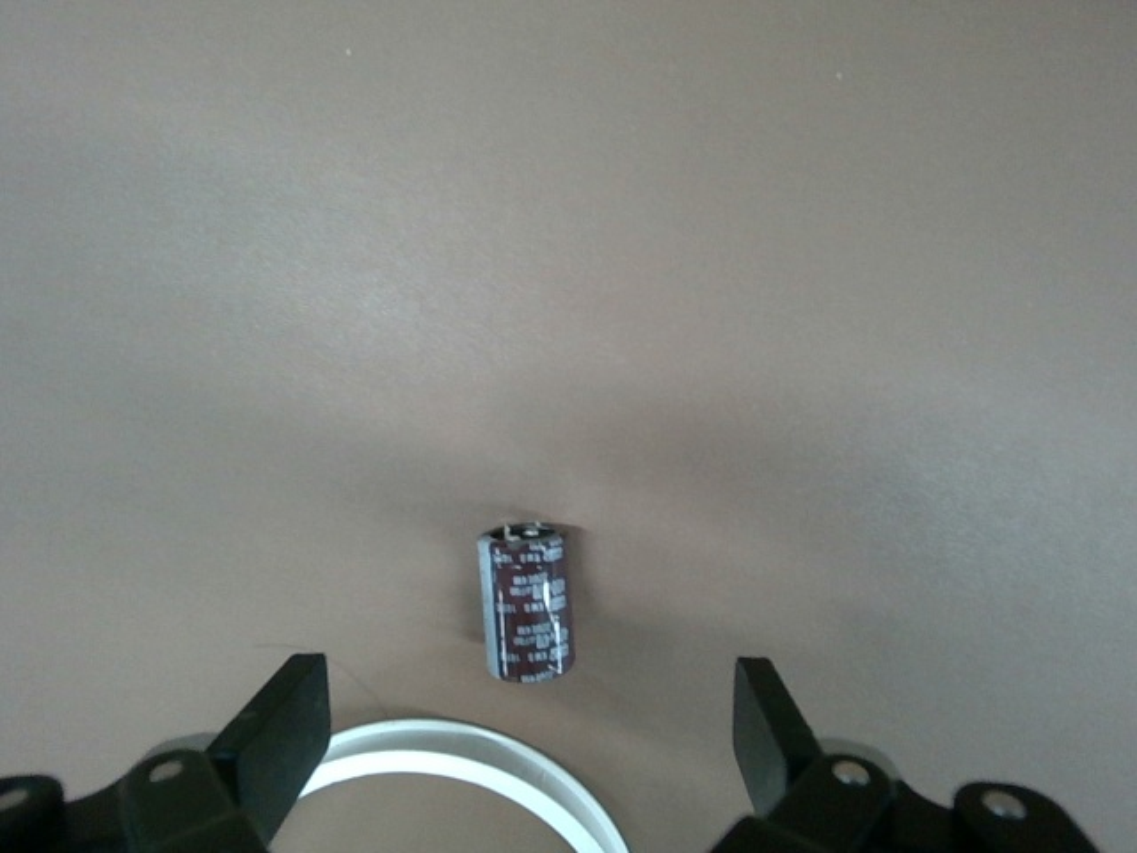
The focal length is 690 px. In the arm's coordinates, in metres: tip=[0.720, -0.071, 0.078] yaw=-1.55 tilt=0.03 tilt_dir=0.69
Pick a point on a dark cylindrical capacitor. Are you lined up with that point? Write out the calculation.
Dark cylindrical capacitor: at (526, 612)
Where the gripper would land: (545, 620)
Gap right in the picture ≈ -0.006 m
Gap up in the picture ≈ 0.003 m
Picture right, in the arm's axes = (cos(yaw), sin(yaw)) = (cos(-1.55), sin(-1.55)) = (0.021, -1.000)
Picture up, in the arm's axes = (-sin(yaw), cos(yaw)) = (1.000, 0.021)
Move = gap right · picture right + gap up · picture up = -0.006 · (0.021, -1.000) + 0.003 · (1.000, 0.021) = (0.003, 0.006) m
New position = tip + move = (0.720, -0.071) + (0.003, 0.006) = (0.723, -0.065) m
Distance to move = √(0.003² + 0.006²) = 0.007 m
Lined up (within 0.02 m)? 0.007 < 0.02, so yes
